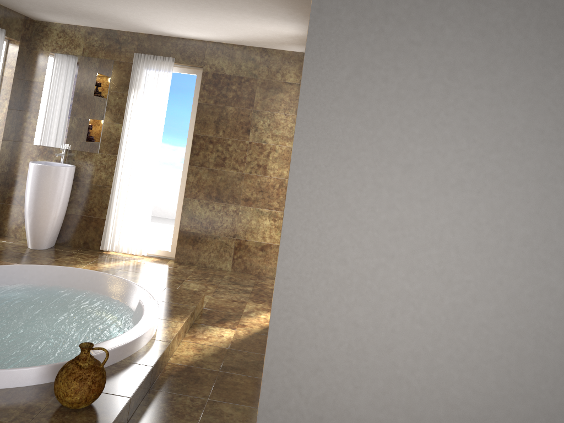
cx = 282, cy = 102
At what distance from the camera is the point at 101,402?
2281 millimetres

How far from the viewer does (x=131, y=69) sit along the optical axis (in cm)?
547

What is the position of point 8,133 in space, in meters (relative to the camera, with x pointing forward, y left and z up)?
(5.37, 3.09, -0.36)

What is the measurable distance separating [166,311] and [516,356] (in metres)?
2.75

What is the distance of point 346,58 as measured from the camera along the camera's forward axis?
1.48 metres

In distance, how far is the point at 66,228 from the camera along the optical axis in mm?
5349

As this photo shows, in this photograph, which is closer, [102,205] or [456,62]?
[456,62]

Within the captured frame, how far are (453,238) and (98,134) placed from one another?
476 cm

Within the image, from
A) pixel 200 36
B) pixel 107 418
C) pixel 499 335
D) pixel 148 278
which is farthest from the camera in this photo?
pixel 200 36

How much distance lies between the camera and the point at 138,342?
2.85 m

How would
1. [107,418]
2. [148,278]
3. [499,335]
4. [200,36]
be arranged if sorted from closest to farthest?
1. [499,335]
2. [107,418]
3. [148,278]
4. [200,36]

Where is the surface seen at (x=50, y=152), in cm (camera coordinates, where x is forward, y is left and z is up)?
(544, 265, -57)

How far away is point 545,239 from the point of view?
140 centimetres

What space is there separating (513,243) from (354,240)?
18.3 inches

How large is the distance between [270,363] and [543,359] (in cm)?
79

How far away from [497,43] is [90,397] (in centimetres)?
228

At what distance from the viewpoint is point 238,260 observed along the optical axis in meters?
5.20

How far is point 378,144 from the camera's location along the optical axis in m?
1.45

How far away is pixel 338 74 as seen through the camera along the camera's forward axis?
4.86 ft

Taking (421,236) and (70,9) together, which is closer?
(421,236)

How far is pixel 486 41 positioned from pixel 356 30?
0.40 m

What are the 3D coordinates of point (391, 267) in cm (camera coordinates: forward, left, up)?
(142, -33, -49)

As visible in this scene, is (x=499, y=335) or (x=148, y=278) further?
(x=148, y=278)
